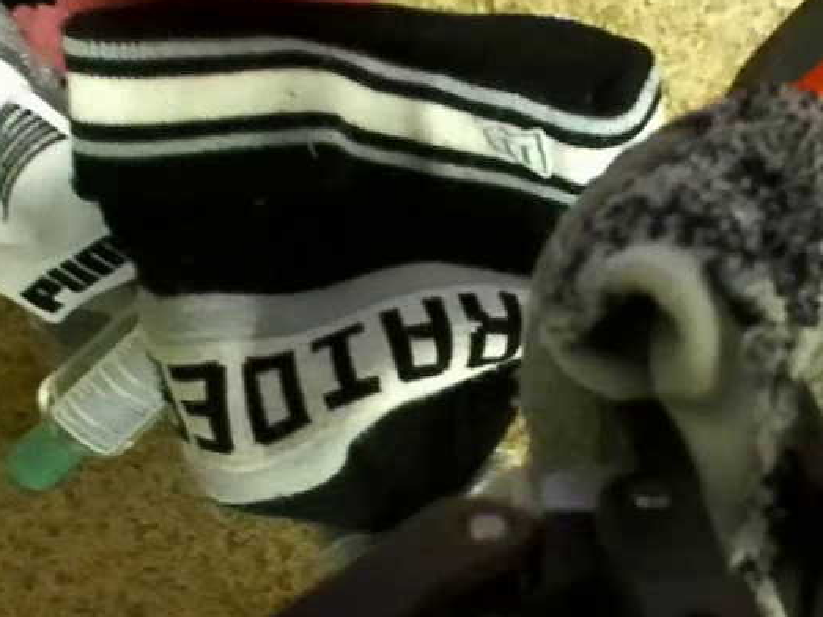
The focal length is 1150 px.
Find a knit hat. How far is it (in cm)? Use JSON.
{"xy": [339, 151], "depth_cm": 37.9}
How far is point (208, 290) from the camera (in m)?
0.362
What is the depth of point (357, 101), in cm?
38.9
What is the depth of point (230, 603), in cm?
50.1
